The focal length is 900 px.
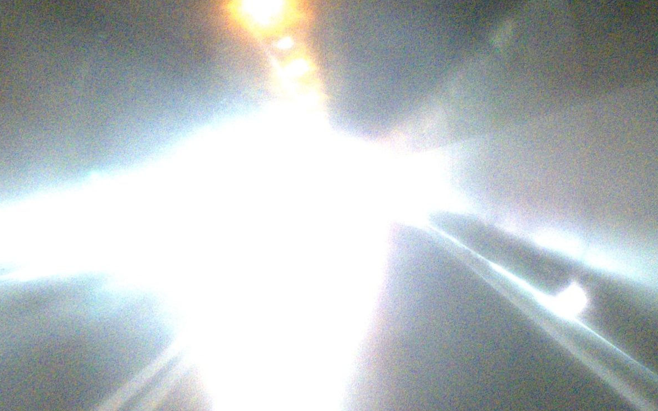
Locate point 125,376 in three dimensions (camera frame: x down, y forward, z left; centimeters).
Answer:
(130, 734, 161)

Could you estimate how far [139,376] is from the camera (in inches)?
291

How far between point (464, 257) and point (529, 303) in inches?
255

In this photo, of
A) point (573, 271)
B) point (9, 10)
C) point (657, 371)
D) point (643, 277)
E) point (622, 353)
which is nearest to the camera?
point (657, 371)

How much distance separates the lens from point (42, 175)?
19.8 meters

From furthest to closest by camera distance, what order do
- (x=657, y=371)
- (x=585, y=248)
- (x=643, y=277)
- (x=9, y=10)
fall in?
(x=9, y=10)
(x=585, y=248)
(x=643, y=277)
(x=657, y=371)

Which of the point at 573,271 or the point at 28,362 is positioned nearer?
the point at 28,362

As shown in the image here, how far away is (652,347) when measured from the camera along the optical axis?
7349 mm

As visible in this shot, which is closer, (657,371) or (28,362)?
(28,362)

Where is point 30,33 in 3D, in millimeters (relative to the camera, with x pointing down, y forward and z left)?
(-3160, 17588, 5723)

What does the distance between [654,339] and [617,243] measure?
494 centimetres

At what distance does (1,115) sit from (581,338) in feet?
41.1

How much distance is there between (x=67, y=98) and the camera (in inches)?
819

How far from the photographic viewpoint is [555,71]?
16.1 metres

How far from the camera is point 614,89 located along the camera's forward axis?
12960mm

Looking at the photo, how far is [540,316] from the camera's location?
32.4 feet

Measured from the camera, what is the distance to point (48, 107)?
1949 cm

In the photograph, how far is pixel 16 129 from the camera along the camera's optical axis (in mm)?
18098

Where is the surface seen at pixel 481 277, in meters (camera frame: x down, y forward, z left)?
(1.07, 14.01, -2.40)

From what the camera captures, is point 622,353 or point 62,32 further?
point 62,32

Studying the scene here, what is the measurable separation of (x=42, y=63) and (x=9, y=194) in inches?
107

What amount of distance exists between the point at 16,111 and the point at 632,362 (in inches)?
541

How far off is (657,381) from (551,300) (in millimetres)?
3105
